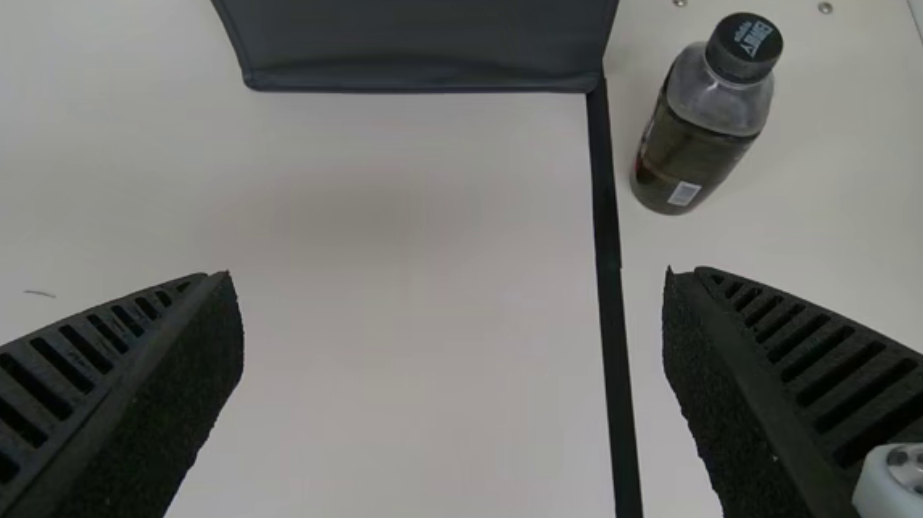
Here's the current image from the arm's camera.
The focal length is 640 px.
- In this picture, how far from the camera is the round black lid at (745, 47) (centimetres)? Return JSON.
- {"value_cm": 35.4}
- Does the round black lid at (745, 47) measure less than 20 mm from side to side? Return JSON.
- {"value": false}
